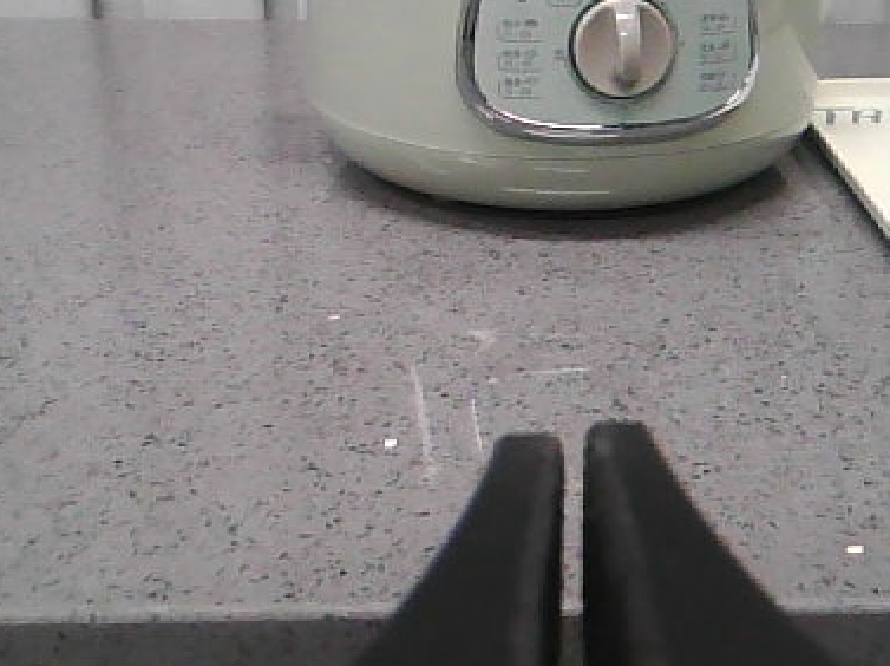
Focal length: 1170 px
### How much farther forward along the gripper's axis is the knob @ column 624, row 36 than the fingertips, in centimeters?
33.1 centimeters

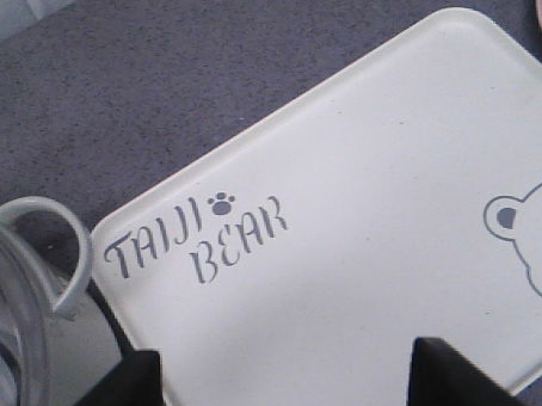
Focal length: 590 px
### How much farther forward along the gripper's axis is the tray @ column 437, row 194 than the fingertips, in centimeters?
31.8 centimeters

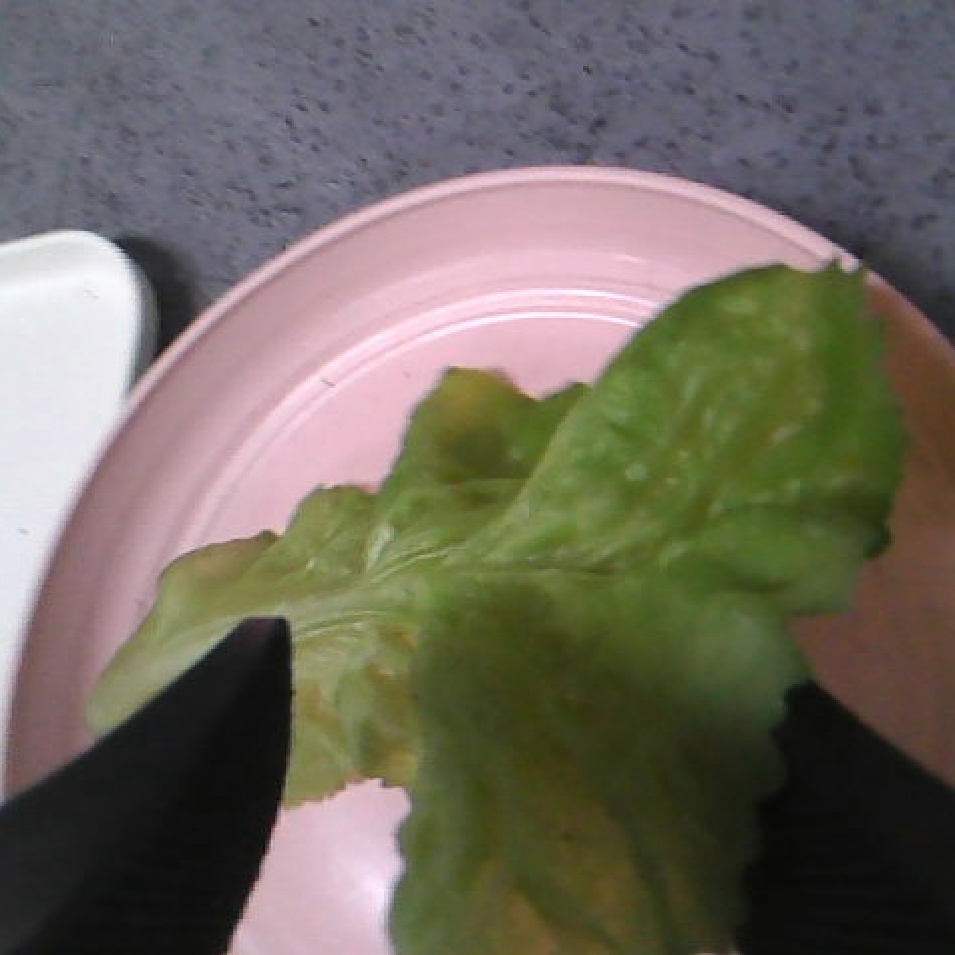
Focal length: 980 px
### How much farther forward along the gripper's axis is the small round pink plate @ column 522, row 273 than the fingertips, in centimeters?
9.7 centimeters

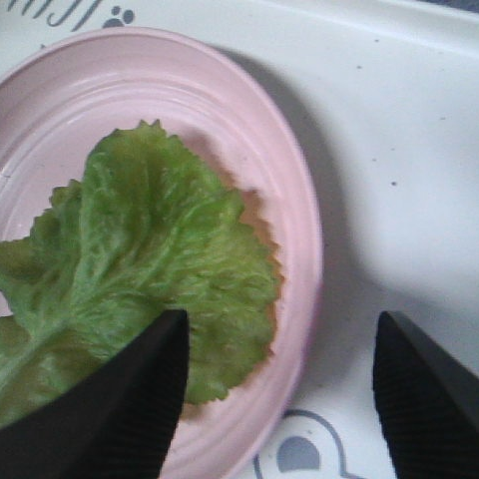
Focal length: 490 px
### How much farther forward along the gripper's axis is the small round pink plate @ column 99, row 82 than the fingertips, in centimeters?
15.1 centimeters

